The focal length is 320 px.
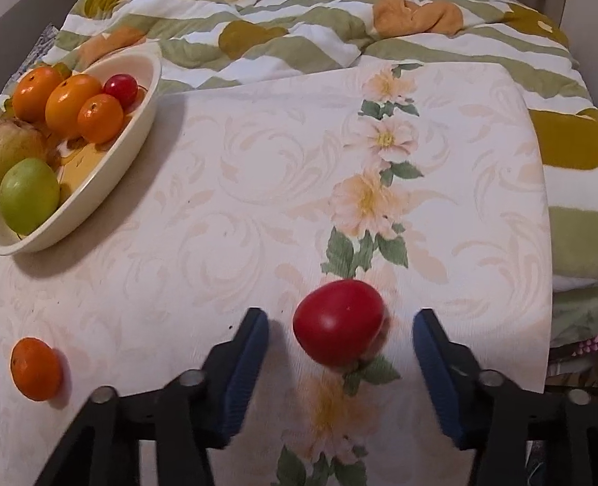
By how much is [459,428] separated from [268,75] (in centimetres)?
47.1

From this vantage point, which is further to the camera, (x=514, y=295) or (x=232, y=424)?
(x=514, y=295)

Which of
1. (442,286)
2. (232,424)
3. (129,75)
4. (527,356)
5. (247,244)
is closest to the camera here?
(232,424)

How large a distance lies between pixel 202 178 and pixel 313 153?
66 millimetres

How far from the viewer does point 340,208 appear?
15.2 centimetres

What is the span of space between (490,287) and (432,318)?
38 millimetres

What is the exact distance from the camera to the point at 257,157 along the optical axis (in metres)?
0.177

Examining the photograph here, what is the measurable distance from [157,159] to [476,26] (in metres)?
0.726

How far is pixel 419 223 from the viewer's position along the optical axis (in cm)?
14.1

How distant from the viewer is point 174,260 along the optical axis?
15.6 cm

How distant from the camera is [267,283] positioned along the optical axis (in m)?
0.142

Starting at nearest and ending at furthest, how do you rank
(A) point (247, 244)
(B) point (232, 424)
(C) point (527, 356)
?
(B) point (232, 424) < (C) point (527, 356) < (A) point (247, 244)

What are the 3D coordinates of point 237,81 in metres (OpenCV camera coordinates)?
(-0.098, -0.238, 0.424)

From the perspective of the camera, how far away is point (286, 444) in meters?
0.110

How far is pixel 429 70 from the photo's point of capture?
0.186 m

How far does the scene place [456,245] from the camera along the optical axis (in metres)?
0.130

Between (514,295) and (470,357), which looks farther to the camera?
(514,295)

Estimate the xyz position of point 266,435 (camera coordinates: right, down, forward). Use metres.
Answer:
(-0.016, 0.078, 0.113)

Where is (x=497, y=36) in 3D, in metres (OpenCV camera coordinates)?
(0.415, -0.455, 0.481)

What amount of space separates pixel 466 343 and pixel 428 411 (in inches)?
1.24

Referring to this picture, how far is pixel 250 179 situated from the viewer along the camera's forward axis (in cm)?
17.0

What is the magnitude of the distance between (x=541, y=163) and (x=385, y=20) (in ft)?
1.866

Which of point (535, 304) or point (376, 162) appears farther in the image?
point (376, 162)
